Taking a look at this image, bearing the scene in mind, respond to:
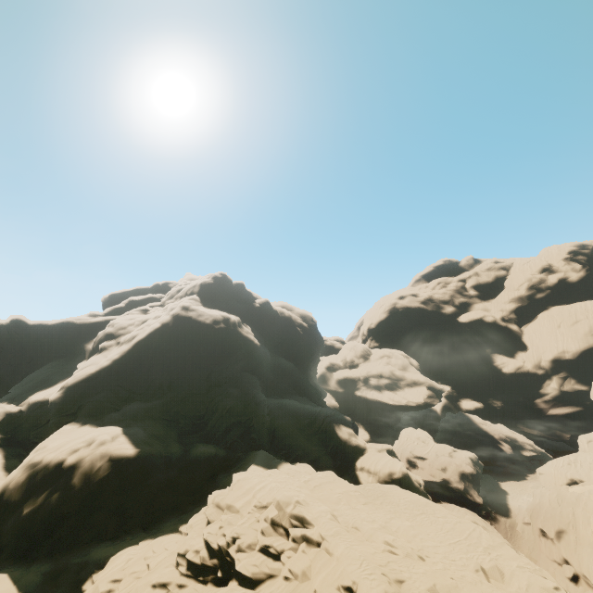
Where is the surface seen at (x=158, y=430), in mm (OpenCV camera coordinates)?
(-14292, 13907, 30797)

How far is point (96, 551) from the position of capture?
65.3 feet

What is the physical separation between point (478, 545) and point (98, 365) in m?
40.4

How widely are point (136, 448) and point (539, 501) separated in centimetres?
5391

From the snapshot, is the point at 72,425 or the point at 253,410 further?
the point at 253,410

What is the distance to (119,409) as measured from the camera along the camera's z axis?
32625 millimetres

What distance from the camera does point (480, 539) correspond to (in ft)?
72.9

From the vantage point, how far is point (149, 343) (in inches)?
1519

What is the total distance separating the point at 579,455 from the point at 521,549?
21.7 metres

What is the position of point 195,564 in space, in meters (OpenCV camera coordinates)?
(-5.83, 15.55, 17.19)

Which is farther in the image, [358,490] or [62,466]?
[358,490]

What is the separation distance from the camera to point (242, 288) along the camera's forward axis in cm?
6388

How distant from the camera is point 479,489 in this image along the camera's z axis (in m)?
48.2

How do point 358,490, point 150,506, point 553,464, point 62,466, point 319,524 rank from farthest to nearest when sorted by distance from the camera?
1. point 553,464
2. point 358,490
3. point 150,506
4. point 62,466
5. point 319,524

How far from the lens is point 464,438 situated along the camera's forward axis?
69.6 metres

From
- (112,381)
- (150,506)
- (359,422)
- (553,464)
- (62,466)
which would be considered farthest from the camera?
(359,422)

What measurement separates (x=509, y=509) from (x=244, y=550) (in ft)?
164

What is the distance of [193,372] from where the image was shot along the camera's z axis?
38.0 m

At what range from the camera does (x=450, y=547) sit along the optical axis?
2052 centimetres

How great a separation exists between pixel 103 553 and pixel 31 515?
607cm

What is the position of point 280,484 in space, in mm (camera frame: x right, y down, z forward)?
(-1288, 14901, 23547)

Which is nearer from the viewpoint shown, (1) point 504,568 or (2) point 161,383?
(1) point 504,568

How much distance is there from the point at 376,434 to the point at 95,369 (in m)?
65.8
